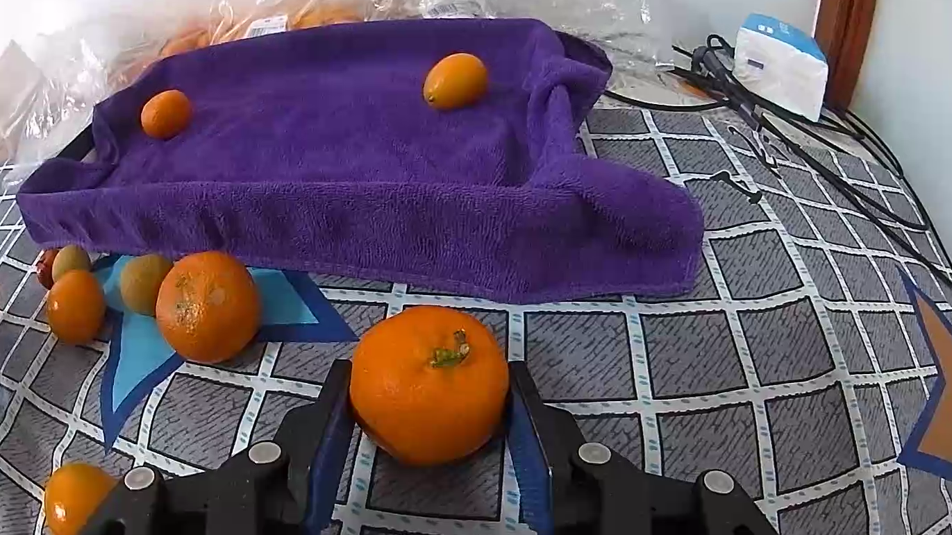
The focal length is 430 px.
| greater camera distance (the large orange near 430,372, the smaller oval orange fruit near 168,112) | the smaller oval orange fruit |
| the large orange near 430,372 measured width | 38 mm |
